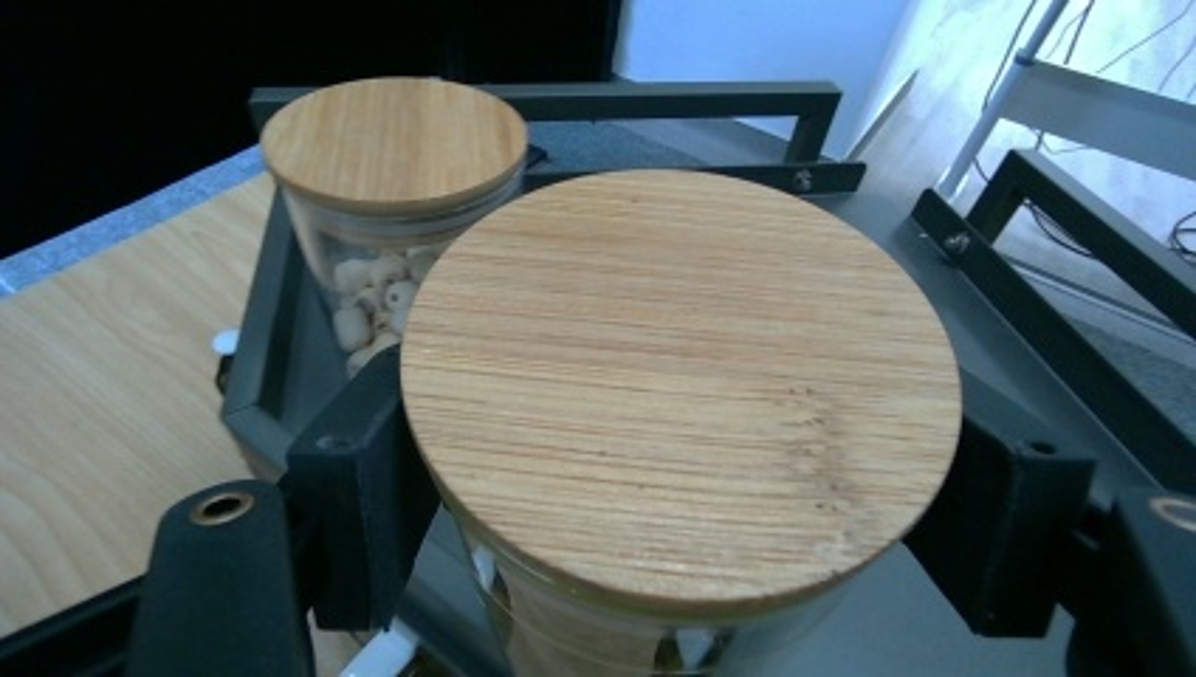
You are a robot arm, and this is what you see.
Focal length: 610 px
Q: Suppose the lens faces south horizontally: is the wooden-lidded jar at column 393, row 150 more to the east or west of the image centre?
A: East
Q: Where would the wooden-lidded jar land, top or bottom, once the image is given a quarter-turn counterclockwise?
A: Bottom
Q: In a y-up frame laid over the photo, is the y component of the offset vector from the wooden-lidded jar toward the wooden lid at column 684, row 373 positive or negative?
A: Negative
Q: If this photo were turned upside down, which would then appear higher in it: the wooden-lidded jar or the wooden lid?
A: The wooden lid
